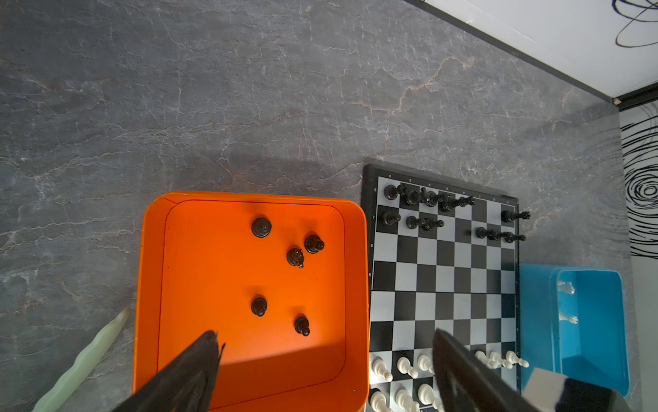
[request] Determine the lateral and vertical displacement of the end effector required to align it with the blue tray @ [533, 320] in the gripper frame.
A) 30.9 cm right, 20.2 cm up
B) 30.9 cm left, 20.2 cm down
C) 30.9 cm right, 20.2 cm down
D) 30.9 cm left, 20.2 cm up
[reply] C
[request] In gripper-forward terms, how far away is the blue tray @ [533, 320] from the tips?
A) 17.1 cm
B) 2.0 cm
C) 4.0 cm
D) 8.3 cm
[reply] A
